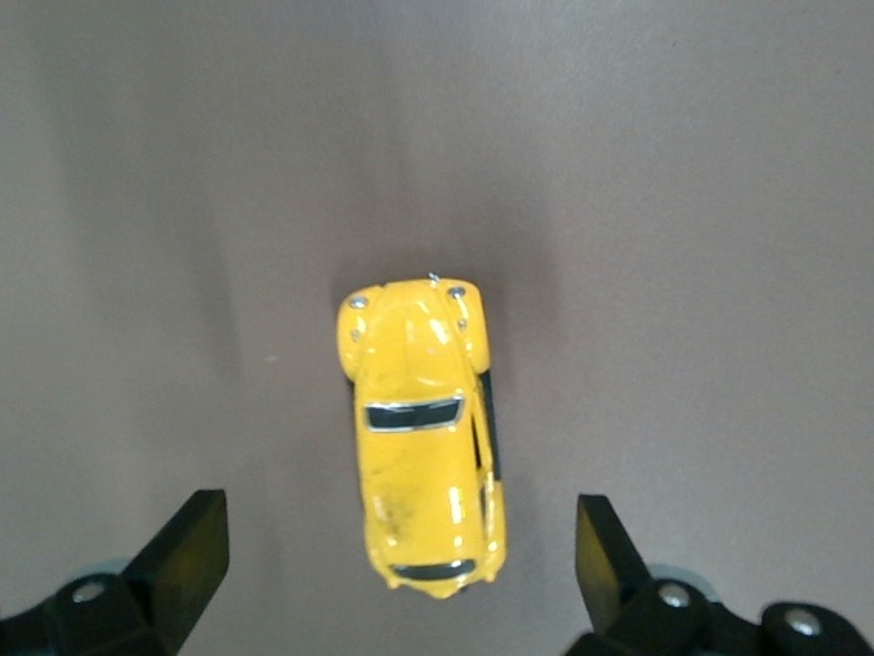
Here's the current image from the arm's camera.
1. Should the arm shift up or down, in the image from its camera, to be aimed at the yellow beetle car seen at (420,432)?
The gripper should go up.
